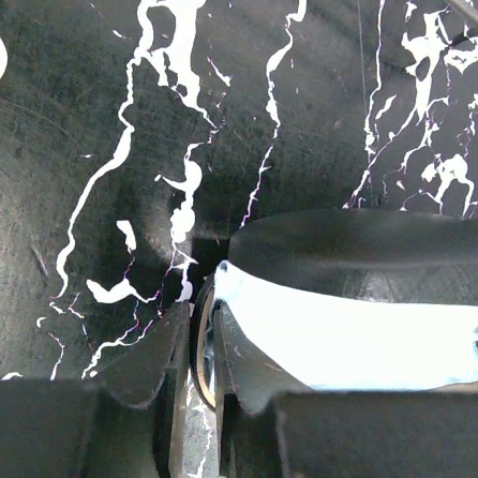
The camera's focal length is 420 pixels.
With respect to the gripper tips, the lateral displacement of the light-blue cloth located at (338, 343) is 2.1 inches right.
